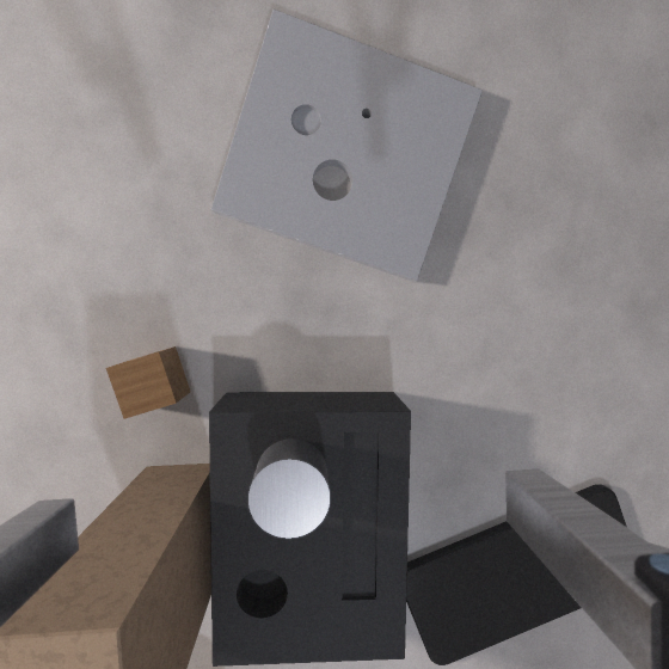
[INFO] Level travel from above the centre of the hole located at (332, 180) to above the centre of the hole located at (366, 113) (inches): 1.7 inches
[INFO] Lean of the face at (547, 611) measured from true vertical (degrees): 90 degrees
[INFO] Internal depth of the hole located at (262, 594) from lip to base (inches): 0.6 inches
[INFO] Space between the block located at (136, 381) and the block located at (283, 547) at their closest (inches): 0.9 inches
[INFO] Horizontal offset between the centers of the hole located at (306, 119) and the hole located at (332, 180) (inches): 1.5 inches
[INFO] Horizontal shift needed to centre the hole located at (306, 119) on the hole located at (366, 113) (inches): 1.4 inches
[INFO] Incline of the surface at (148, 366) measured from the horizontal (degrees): 0 degrees
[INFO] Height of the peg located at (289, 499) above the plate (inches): 1.2 inches
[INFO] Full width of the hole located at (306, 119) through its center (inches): 0.7 inches
